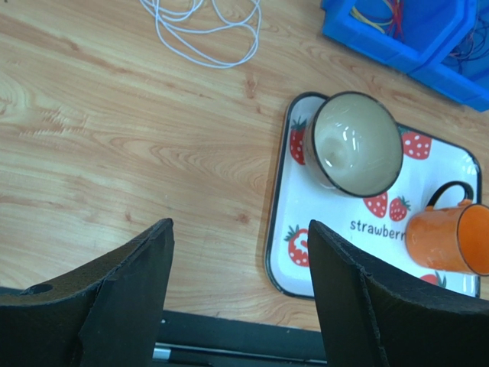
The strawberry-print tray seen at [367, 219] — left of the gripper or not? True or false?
false

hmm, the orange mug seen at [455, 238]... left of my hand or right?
From what I can see, right.

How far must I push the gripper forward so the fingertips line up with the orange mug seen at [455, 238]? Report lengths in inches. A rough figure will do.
The orange mug seen at [455, 238] is 5 in ahead.

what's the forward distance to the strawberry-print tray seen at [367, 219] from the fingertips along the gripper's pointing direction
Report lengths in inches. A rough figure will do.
7 in more.

